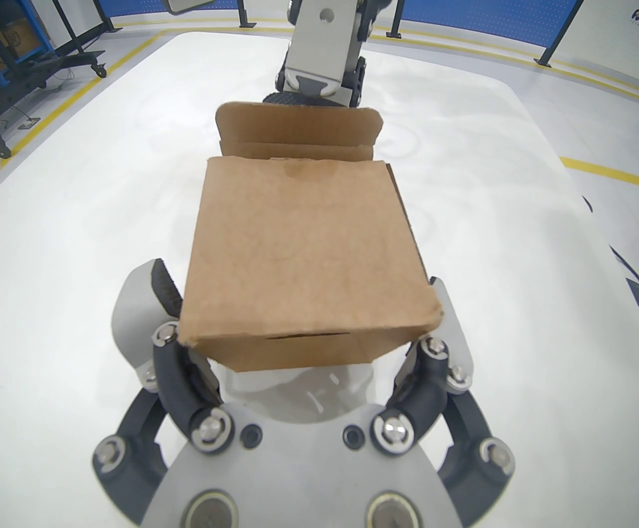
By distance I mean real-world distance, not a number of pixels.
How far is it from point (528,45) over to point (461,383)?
351.2 centimetres
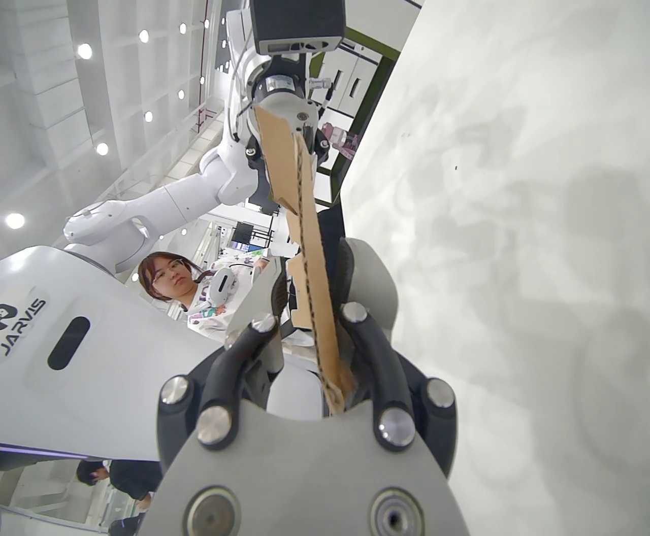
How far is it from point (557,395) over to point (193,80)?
709.2 centimetres
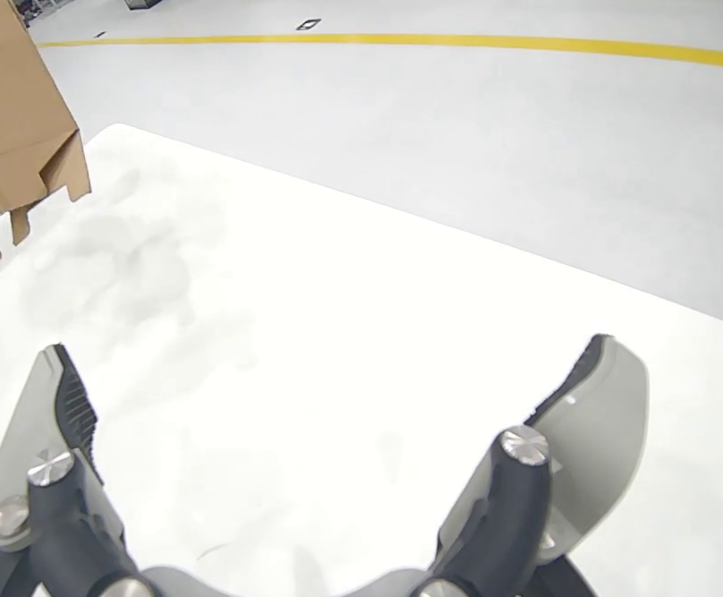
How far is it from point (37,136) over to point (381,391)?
31.3 centimetres
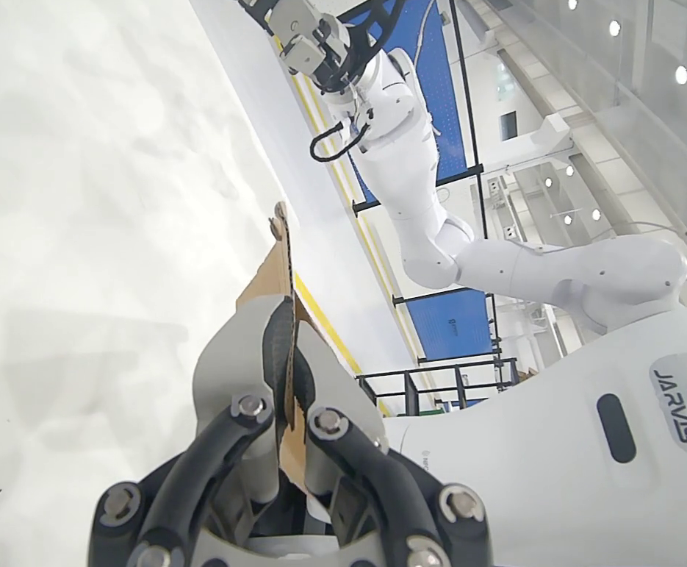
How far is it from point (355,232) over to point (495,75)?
395.5 centimetres
